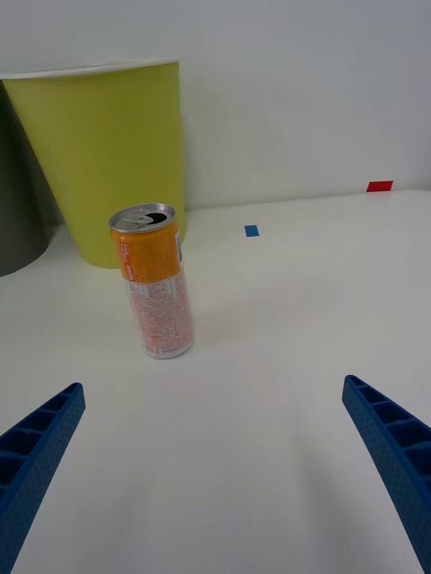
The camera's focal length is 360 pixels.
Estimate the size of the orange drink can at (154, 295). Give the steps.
Real size: about 13.6 cm
Opposite edges: (139, 206), (166, 358)
Size in the image = sqrt((166 - 139)^2 + (358 - 206)^2) = 154 px
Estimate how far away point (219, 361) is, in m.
0.320
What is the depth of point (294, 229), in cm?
52.9
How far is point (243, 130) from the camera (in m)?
0.552
